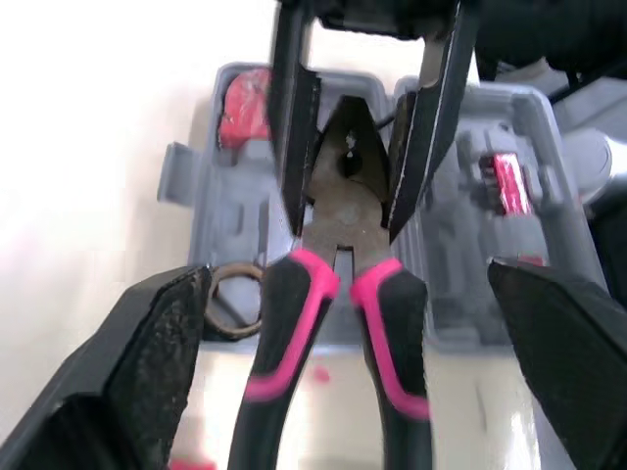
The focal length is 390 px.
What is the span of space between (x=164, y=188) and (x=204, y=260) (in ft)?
0.162

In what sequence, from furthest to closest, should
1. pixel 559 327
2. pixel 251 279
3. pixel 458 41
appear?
pixel 251 279
pixel 458 41
pixel 559 327

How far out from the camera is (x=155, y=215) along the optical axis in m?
0.237

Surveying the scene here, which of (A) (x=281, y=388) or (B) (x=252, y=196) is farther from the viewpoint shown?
(B) (x=252, y=196)

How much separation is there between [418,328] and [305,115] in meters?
0.065

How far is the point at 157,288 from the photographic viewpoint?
0.239 feet

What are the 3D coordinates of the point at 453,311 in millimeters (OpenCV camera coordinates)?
(78, 43, 218)

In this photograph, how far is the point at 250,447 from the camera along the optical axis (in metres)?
0.076

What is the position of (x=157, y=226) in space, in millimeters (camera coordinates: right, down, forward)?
(-96, -5, 234)

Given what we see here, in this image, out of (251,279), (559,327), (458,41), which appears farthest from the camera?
(251,279)

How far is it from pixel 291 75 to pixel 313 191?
0.033 metres

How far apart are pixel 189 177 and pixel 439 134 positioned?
0.172 metres

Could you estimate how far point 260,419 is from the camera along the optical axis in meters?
0.081

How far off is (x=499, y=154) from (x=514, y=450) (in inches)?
7.00

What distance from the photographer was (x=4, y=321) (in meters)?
0.211

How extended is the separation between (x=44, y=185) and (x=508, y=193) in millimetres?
294

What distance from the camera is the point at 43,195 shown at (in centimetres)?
24.0

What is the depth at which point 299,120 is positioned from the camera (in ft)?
0.353

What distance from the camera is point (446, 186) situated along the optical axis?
251 mm

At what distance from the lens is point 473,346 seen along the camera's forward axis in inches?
8.29

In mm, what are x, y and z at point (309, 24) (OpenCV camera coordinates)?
(-2, -61, 110)

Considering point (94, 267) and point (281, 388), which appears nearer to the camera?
point (281, 388)

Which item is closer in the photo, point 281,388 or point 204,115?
point 281,388
